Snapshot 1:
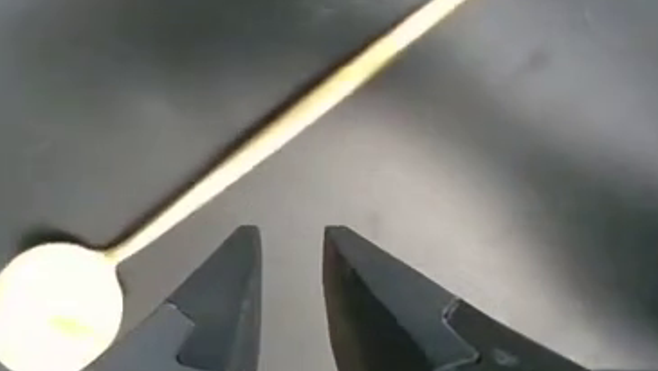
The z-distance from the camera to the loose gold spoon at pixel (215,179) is 0.185 m.
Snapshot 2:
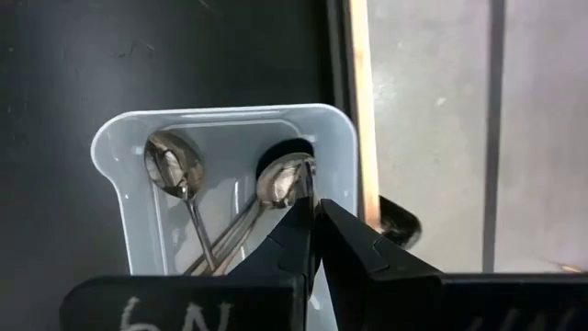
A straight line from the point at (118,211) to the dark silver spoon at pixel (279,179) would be 0.131 m long.
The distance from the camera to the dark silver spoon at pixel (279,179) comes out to 0.236 m.
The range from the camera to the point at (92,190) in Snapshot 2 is 0.230 m.
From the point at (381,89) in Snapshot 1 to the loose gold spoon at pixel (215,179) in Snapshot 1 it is 0.059 m.
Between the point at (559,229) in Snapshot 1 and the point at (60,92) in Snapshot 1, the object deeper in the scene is the point at (559,229) in Snapshot 1.
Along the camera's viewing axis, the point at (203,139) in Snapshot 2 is 0.243 m out.
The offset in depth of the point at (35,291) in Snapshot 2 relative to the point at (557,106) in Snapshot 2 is -1.164 m.
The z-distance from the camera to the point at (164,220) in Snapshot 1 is 0.189 m.
